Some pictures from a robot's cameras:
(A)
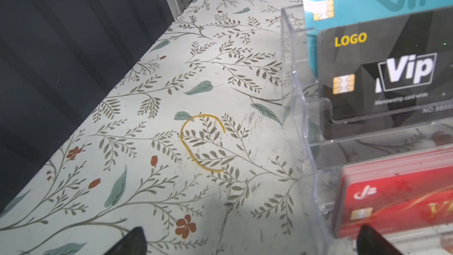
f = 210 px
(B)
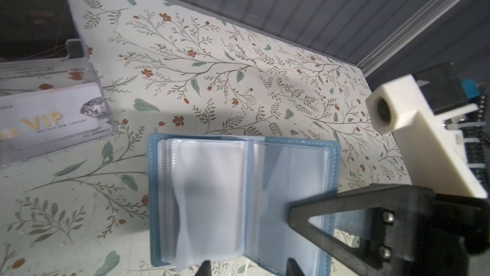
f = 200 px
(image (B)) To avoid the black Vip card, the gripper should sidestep right.
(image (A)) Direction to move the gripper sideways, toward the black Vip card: right.
